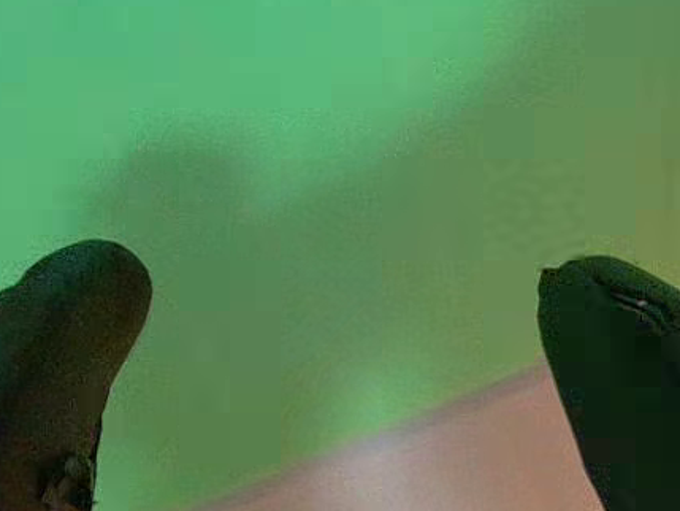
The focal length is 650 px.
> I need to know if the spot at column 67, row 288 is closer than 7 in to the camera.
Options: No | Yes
Yes
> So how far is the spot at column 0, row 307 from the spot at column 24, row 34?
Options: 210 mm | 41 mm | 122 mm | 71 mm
122 mm
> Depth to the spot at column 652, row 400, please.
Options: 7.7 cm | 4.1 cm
7.7 cm
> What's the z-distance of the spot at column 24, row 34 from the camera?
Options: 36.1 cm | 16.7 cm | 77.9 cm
16.7 cm
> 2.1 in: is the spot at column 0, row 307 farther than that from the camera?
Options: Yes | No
Yes
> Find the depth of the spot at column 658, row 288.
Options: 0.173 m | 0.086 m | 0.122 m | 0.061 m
0.086 m
